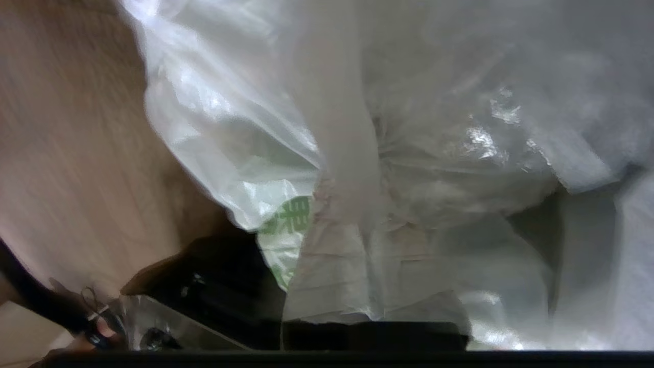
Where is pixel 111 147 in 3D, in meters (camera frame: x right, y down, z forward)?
(-0.474, -0.086, 0.719)

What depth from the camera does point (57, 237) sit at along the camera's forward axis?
3.719 feet

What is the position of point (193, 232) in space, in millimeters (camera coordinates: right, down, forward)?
(-316, 107, 776)

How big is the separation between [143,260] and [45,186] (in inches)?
13.96

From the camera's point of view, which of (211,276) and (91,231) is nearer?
(211,276)

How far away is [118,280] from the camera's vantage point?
1134mm

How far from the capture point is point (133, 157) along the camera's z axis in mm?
714

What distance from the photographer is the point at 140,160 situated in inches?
27.86

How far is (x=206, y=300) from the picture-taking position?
44.4 cm

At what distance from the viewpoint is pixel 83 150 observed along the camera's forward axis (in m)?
0.769

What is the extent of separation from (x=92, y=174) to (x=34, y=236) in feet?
2.235

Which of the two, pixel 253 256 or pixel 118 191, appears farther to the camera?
pixel 118 191

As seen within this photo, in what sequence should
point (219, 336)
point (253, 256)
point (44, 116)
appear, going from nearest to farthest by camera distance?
1. point (219, 336)
2. point (253, 256)
3. point (44, 116)

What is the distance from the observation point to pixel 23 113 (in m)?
0.788

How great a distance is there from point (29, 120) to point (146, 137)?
0.394m

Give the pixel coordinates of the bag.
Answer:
(229, 153)

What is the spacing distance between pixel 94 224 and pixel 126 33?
66.4 cm

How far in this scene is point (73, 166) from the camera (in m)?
0.833
